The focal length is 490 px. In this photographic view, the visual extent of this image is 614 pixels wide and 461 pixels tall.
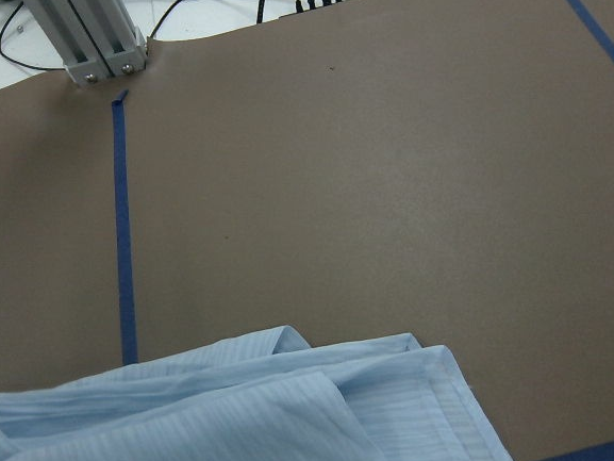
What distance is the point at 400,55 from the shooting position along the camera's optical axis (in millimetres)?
415

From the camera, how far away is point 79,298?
1.098ft

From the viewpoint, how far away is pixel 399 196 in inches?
13.70

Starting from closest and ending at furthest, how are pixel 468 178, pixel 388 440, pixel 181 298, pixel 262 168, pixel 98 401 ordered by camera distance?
pixel 388 440 → pixel 98 401 → pixel 181 298 → pixel 468 178 → pixel 262 168

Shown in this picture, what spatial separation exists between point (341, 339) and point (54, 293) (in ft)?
0.659

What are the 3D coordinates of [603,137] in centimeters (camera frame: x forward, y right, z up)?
(35.3, 21.2, 6.6)

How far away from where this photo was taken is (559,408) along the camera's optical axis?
0.886ft

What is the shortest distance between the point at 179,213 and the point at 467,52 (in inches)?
10.53

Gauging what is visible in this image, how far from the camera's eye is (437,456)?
26.2 cm

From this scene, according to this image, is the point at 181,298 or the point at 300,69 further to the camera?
the point at 300,69

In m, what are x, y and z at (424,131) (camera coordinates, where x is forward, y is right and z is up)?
(0.374, 0.088, 0.075)

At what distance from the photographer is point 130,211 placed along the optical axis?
366mm

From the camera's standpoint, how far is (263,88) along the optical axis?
0.413 metres

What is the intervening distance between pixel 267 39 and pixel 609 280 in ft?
1.080

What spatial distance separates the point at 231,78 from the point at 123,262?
0.184 m

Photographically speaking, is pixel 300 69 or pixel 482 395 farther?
pixel 300 69

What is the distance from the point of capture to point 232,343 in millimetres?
305

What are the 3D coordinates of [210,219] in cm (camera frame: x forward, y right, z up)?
(35.6, -7.0, 0.8)

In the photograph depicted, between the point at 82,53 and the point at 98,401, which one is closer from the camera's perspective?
the point at 98,401

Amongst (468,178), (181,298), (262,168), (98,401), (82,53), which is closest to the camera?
(98,401)

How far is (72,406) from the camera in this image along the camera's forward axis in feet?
0.972

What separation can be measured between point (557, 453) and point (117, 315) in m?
0.273

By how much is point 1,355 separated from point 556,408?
0.342 metres
